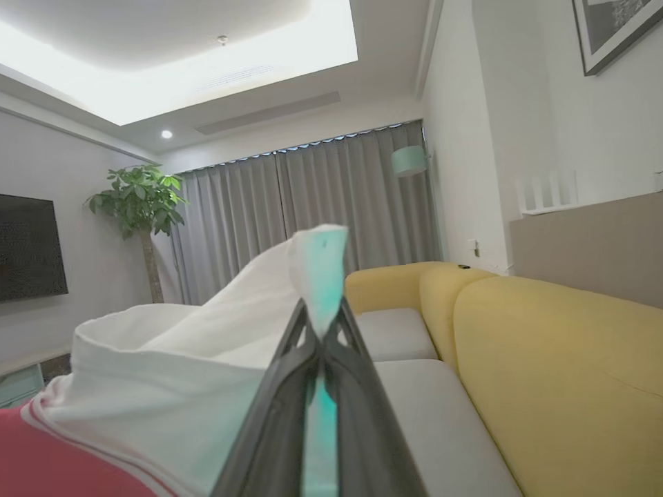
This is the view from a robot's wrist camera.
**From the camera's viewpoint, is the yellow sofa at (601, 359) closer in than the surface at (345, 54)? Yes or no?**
yes

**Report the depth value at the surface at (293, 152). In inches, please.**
It's about 147.6 inches away.

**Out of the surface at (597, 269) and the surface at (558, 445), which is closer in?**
Pretty sure it's the surface at (558, 445).

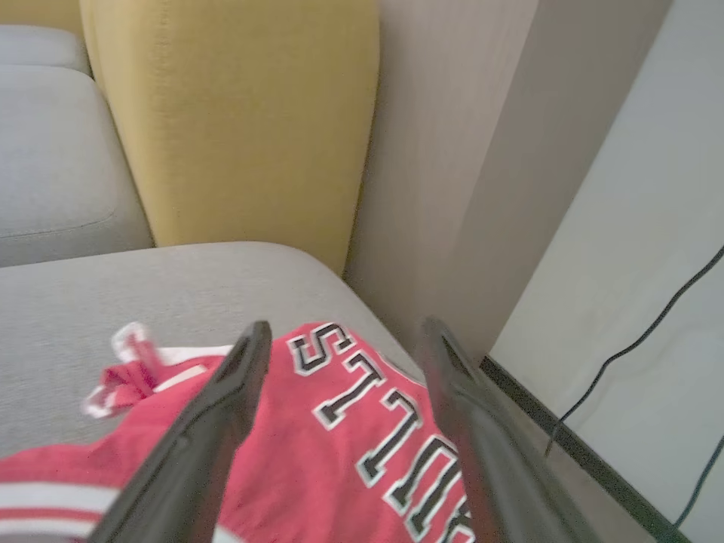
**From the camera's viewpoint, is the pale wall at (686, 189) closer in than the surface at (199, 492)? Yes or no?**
no

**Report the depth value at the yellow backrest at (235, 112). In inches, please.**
It's about 17.2 inches away.

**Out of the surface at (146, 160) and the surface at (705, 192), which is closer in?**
Pretty sure it's the surface at (146, 160).

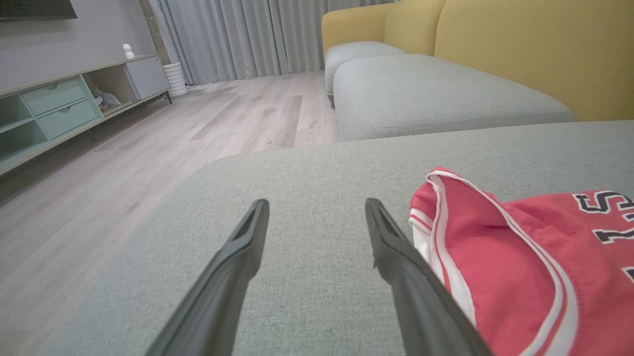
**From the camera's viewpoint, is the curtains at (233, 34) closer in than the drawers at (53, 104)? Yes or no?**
no

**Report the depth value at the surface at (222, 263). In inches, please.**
It's about 2.8 inches away.

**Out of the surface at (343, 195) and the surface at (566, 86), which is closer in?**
Pretty sure it's the surface at (343, 195).

